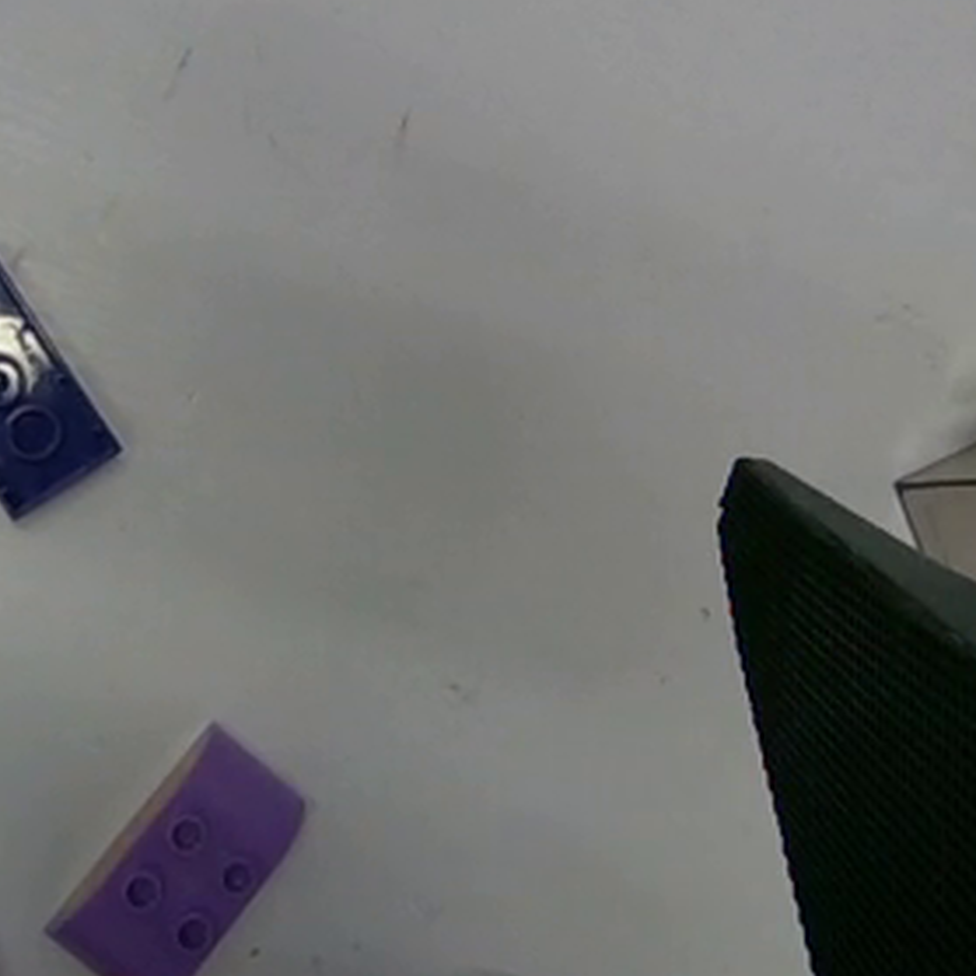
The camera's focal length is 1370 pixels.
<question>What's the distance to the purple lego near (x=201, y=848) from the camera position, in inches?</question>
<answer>Roughly 12.7in.</answer>
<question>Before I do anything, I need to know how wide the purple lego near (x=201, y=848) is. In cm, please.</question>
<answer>About 3.5cm.</answer>
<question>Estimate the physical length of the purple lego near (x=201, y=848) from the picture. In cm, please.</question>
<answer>6.0cm, roughly.</answer>
